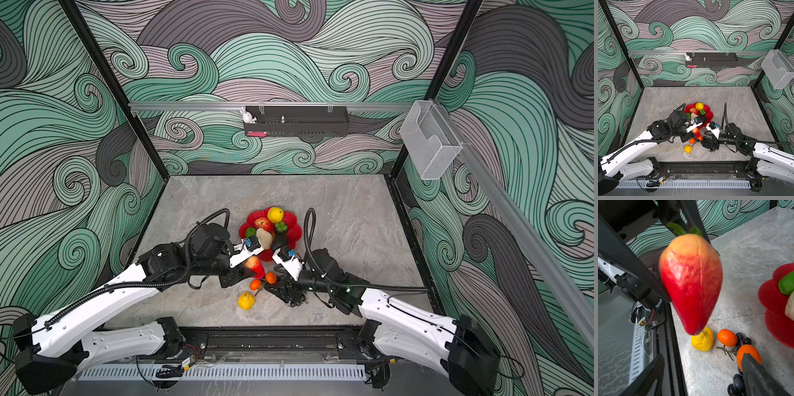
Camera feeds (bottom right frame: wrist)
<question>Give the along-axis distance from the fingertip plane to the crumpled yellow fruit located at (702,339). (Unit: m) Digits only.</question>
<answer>0.116</answer>
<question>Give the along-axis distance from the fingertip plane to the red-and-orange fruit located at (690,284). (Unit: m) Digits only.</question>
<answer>0.006</answer>
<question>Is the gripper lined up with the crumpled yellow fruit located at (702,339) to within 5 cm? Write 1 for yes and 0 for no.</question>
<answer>0</answer>
